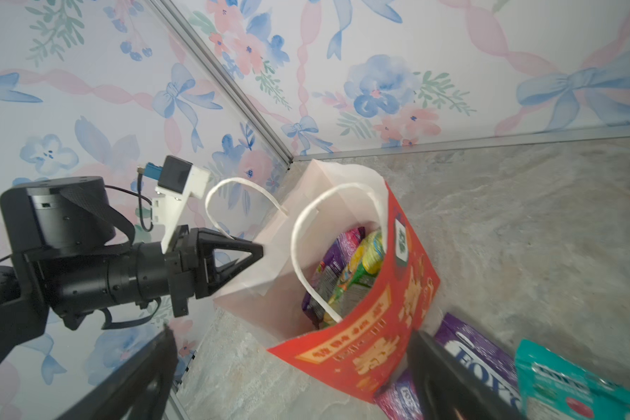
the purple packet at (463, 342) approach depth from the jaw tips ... 14.9 cm.
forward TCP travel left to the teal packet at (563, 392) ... 7.6 cm.
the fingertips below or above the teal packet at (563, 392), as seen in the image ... Above.
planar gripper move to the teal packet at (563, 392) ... Right 28.1 cm and down 18.2 cm.
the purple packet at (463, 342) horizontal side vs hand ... Right.
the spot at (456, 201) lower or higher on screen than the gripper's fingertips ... Higher.
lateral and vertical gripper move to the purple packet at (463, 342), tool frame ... Right 23.6 cm and down 21.2 cm.
